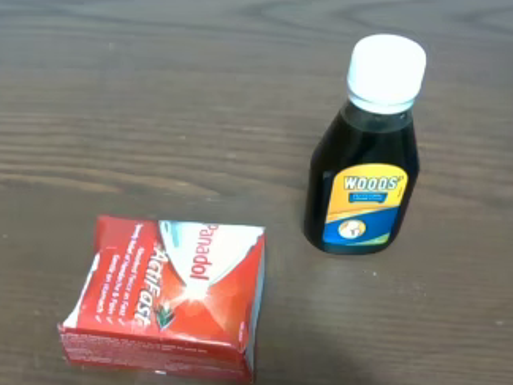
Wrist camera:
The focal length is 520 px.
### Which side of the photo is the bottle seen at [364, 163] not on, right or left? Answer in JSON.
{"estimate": "left"}

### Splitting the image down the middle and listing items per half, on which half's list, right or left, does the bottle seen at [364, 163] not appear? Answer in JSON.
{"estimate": "left"}

